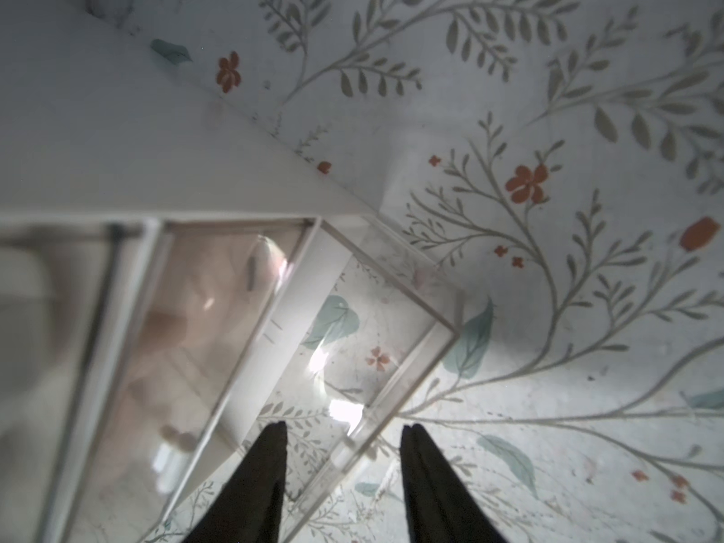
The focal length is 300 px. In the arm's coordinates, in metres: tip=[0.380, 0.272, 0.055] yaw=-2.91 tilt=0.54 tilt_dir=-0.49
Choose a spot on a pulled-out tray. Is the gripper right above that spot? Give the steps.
Pulled-out tray: at (376, 338)
Going straight down, the gripper lands at: (390, 375)
Offset right in the picture ~ -0.007 m
Offset up in the picture ~ 0.016 m
Picture right, in the arm's axes = (cos(yaw), sin(yaw)) = (cos(-2.91), sin(-2.91)) = (-0.973, -0.230)
Picture up, in the arm's axes = (-sin(yaw), cos(yaw)) = (0.230, -0.973)
Move = offset right * picture right + offset up * picture up = -0.007 * (-0.973, -0.230) + 0.016 * (0.230, -0.973) = (0.010, -0.014) m
Goal = tip + move = (0.380, 0.272) + (0.010, -0.014) = (0.390, 0.258) m
Distance to move = sqrt(0.010**2 + (-0.014)**2) = 0.017 m
Lined up (within 0.02 m)? 0.017 < 0.02, so yes
